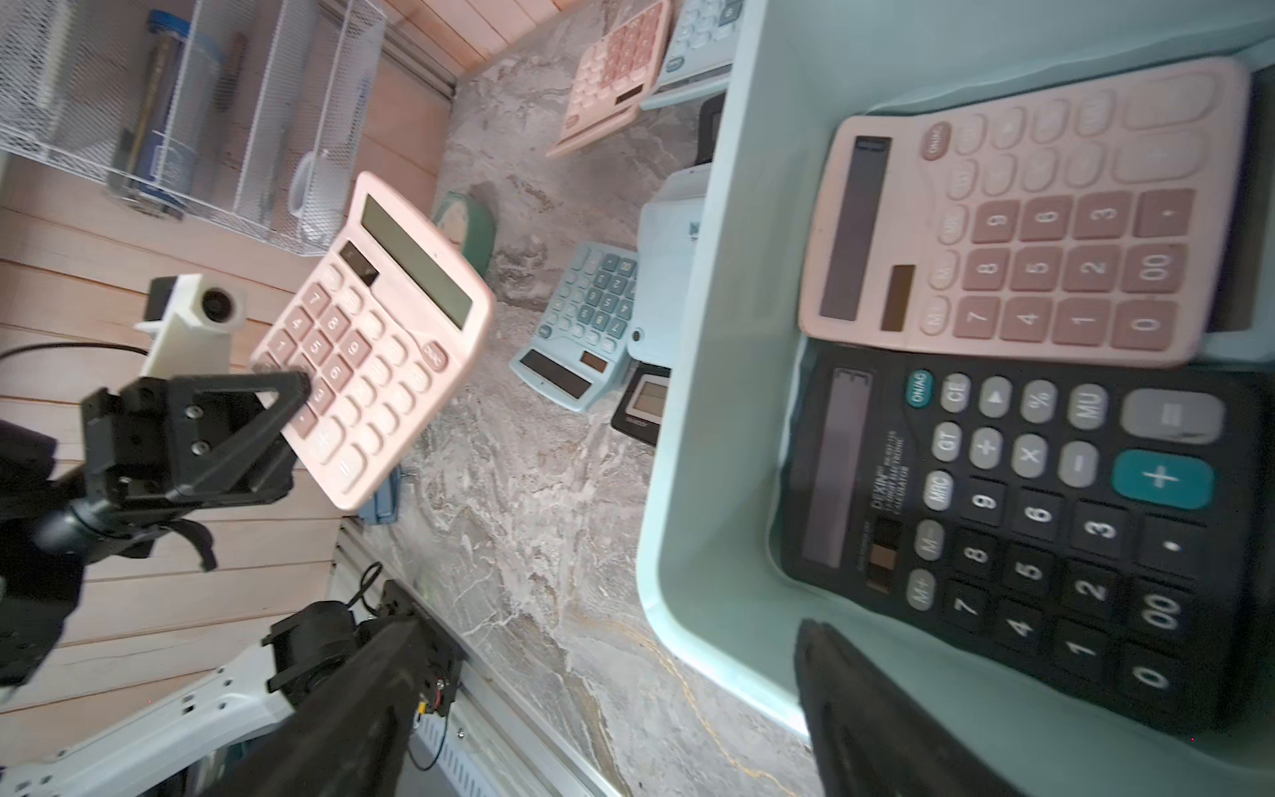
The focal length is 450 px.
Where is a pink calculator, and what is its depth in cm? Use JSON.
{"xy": [382, 325], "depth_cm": 25.2}
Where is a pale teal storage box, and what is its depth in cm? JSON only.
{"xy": [830, 59], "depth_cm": 22.3}
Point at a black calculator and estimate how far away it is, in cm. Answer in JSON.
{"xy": [1020, 505], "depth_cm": 18.4}
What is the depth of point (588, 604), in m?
0.399
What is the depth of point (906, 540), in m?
0.210
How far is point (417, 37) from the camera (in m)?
0.707
